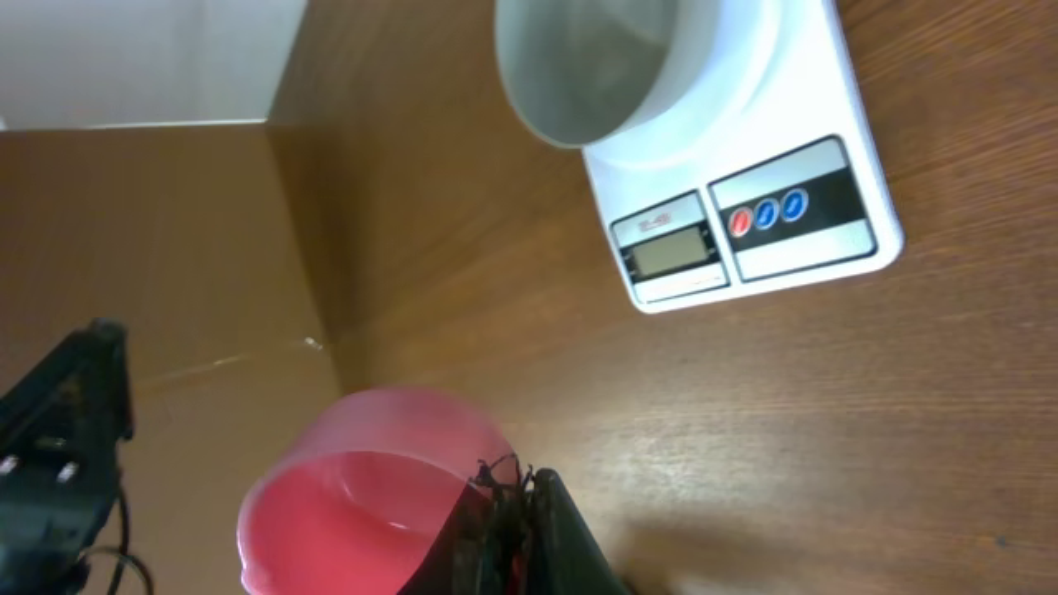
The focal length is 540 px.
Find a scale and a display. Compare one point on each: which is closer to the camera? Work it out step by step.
Scale: pixel (744, 204), depth ≈ 26.9 cm
Display: pixel (673, 250), depth ≈ 31.1 cm
Compare the depths: 26.9 < 31.1
Answer: scale
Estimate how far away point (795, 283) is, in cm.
26.4
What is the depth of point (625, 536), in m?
0.431
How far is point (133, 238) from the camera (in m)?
0.844
